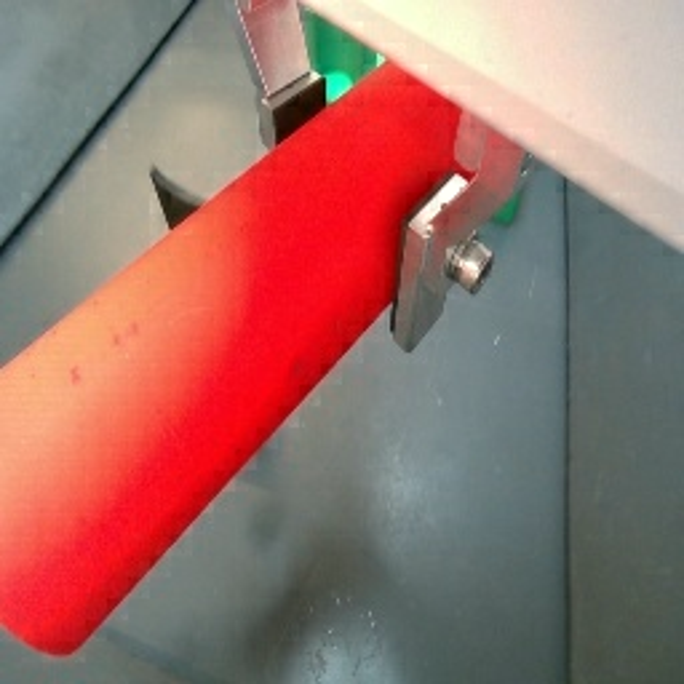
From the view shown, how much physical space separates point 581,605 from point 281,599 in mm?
173

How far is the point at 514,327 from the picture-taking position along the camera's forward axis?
33.3cm

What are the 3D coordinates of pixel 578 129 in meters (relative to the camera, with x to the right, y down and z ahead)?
(0.035, -0.023, 0.060)

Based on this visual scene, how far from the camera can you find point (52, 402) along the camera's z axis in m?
0.09

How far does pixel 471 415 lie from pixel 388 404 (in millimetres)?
60

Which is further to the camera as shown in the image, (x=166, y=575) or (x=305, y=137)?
(x=166, y=575)

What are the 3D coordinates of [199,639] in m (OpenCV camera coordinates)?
(-0.080, 0.133, 0.245)

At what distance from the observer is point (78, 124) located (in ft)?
1.46

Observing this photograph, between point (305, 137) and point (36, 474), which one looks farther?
point (305, 137)

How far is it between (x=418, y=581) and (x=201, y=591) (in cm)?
13.4

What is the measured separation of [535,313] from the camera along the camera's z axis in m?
0.34

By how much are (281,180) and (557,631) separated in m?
0.25

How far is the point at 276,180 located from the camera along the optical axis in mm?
123

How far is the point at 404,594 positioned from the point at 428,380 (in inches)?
4.56

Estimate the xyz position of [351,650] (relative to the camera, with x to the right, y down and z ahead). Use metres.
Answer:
(0.010, 0.134, 0.240)

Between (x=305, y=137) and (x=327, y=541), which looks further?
(x=327, y=541)

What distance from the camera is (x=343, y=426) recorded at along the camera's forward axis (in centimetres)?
30.1

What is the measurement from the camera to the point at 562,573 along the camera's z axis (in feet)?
0.83

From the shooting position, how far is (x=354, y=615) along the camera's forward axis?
0.25 metres

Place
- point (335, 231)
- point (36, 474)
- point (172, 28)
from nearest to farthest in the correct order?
point (36, 474) < point (335, 231) < point (172, 28)

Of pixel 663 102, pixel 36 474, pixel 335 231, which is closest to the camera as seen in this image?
pixel 663 102

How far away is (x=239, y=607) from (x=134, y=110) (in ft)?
1.42

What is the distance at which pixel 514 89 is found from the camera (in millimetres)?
64
